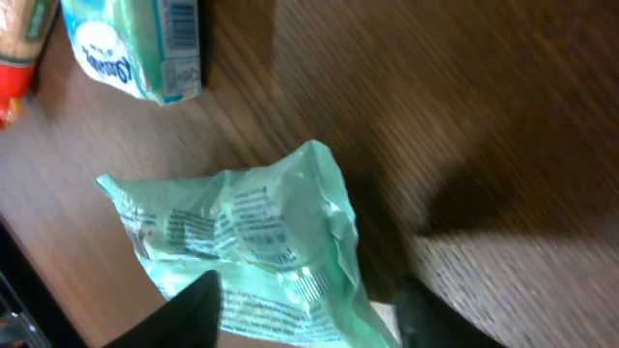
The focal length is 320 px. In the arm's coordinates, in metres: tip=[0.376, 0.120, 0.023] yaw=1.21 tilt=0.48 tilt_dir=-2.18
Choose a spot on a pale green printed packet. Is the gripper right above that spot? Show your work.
Pale green printed packet: at (252, 243)
Spot straight below the gripper: (306, 287)
Gap right in the image ≈ -0.014 m
Gap up in the image ≈ 0.015 m
Image right, in the arm's axes = (cos(yaw), sin(yaw)) = (cos(1.21), sin(1.21)) = (0.353, 0.936)
Image up, in the arm's axes = (-sin(yaw), cos(yaw)) = (-0.936, 0.353)
Move = gap right × image right + gap up × image up = -0.014 × (0.353, 0.936) + 0.015 × (-0.936, 0.353) = (-0.019, -0.008) m
Goal = tip + move = (0.376, 0.120) + (-0.019, -0.008) = (0.357, 0.112) m
Length of the move = √((-0.019)² + (-0.008)²) = 0.021 m
Lined up (within 0.02 m)? 0.021 ≥ 0.02, so no
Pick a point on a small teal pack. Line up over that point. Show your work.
Small teal pack: at (136, 48)
Spot straight below the gripper: (306, 287)
Gap right in the image ≈ -0.070 m
Gap up in the image ≈ 0.069 m
Image right, in the arm's axes = (cos(yaw), sin(yaw)) = (cos(1.21), sin(1.21)) = (0.353, 0.936)
Image up, in the arm's axes = (-sin(yaw), cos(yaw)) = (-0.936, 0.353)
Move = gap right × image right + gap up × image up = -0.070 × (0.353, 0.936) + 0.069 × (-0.936, 0.353) = (-0.089, -0.041) m
Goal = tip + move = (0.376, 0.120) + (-0.089, -0.041) = (0.287, 0.079) m
Length of the move = √((-0.089)² + (-0.041)²) = 0.098 m
Lined up already (within 0.02 m)? 0.098 ≥ 0.02, so no
